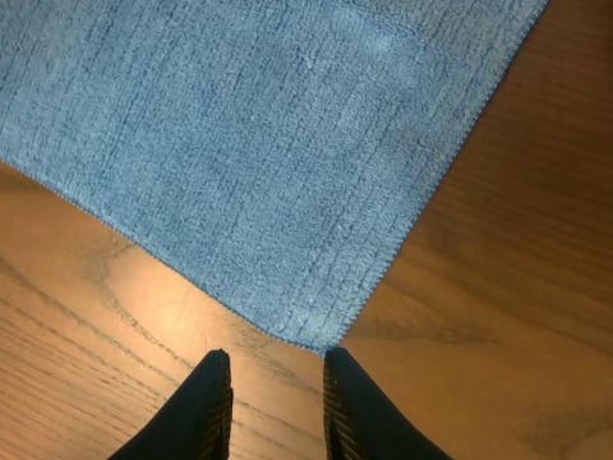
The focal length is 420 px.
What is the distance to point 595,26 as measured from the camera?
179 millimetres

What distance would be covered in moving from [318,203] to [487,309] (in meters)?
0.089

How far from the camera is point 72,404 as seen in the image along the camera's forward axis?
0.223 m

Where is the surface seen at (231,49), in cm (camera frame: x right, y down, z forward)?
(-3.6, -8.7, 19.7)

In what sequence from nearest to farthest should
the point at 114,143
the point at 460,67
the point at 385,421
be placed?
the point at 385,421 < the point at 460,67 < the point at 114,143

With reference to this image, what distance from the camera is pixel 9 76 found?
21.2cm

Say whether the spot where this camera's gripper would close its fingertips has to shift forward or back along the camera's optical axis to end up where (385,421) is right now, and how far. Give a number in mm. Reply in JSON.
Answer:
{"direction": "back", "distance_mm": 30}

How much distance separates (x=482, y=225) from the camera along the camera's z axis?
19.0 centimetres

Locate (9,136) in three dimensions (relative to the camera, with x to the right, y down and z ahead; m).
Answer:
(-0.165, -0.052, 0.215)

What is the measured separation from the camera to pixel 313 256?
199 mm

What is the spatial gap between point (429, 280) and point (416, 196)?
3.9cm

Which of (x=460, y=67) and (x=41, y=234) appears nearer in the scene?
(x=460, y=67)

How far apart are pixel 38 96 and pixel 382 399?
9.20 inches

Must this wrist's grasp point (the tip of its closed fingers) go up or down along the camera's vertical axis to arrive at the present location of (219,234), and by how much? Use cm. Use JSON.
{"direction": "up", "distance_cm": 3.2}

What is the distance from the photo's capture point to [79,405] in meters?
0.223

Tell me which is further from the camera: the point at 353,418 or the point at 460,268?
the point at 460,268

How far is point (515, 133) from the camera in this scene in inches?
7.31

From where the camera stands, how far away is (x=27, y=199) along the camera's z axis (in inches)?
8.59

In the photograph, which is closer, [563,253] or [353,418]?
[353,418]

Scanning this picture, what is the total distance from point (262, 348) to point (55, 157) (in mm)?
150

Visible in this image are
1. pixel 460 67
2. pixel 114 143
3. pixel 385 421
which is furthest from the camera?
pixel 114 143

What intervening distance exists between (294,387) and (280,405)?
0.012 metres

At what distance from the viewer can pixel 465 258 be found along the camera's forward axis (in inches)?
7.56

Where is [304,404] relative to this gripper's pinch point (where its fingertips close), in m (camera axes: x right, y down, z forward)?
(0.007, 0.052, 0.112)

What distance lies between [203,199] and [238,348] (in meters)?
0.077

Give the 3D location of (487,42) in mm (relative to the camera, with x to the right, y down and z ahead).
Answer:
(77, -80, 183)

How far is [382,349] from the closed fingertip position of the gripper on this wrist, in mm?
116
